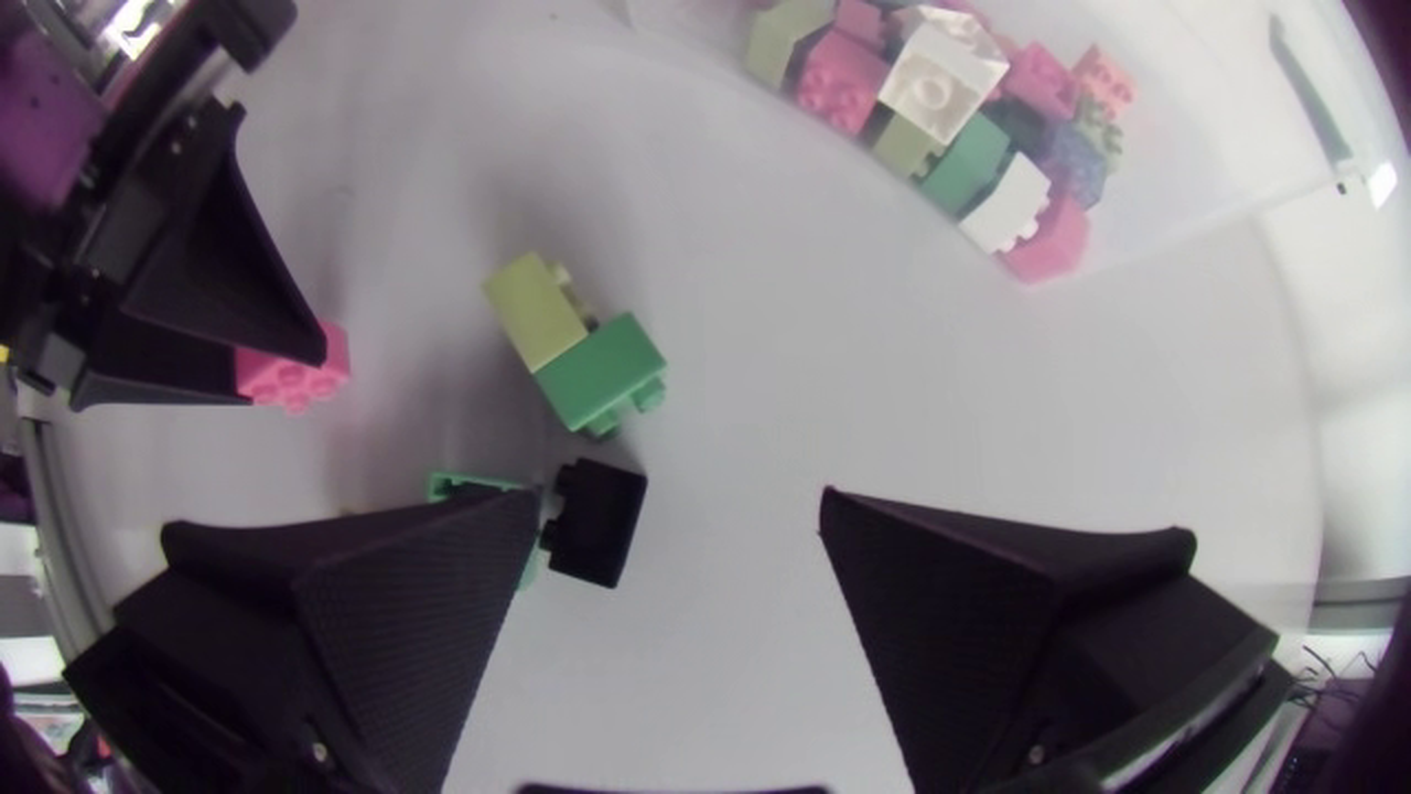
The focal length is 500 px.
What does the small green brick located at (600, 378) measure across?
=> ~0.021 m
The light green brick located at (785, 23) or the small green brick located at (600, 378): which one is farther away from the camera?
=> the light green brick
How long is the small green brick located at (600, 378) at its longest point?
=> ~0.032 m
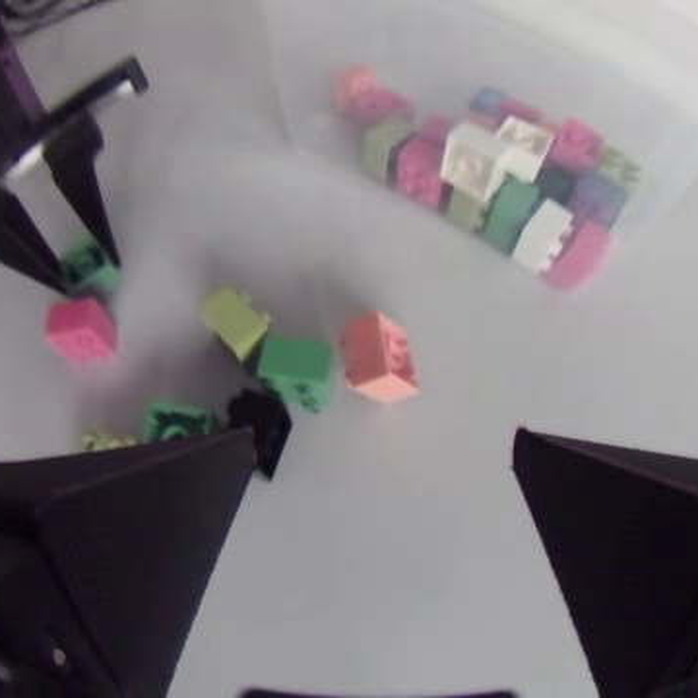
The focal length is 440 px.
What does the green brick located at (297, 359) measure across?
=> ~0.032 m
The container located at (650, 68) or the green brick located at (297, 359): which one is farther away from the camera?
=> the green brick
